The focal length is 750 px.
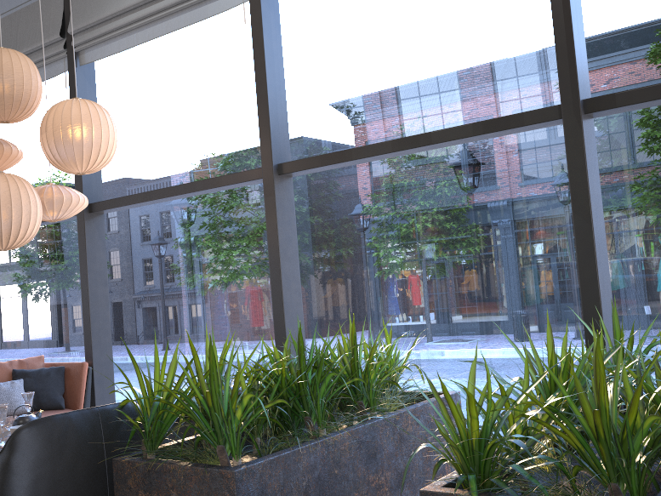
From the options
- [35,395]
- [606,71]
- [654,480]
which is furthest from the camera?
[606,71]

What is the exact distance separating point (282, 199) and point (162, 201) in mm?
1289

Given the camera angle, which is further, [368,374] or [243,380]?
[368,374]

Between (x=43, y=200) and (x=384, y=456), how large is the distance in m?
2.80

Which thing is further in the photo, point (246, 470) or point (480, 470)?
point (246, 470)

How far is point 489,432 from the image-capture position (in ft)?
7.74

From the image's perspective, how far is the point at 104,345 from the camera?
6293 mm

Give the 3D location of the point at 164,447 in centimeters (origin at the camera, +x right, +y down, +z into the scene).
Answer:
(-68, 82, 311)

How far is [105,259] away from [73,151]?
1956 millimetres

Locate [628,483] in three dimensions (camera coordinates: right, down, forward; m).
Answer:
(0.82, 0.65, 2.07)

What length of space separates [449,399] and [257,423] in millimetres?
1230

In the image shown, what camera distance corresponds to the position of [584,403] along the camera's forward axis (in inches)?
86.6

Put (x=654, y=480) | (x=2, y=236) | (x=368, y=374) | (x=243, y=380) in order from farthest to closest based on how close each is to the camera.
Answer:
(x=2, y=236), (x=368, y=374), (x=243, y=380), (x=654, y=480)

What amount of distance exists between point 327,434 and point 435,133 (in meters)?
1.93

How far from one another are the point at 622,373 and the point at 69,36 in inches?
219

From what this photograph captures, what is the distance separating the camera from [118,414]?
3.37 m

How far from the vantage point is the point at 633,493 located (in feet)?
6.71

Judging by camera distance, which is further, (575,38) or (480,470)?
(575,38)

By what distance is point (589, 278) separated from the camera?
12.5ft

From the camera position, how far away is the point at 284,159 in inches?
203

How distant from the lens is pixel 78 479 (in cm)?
319

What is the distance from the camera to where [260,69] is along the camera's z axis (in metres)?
5.10

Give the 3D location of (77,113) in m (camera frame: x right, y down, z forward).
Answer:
(-1.54, -0.82, 4.60)
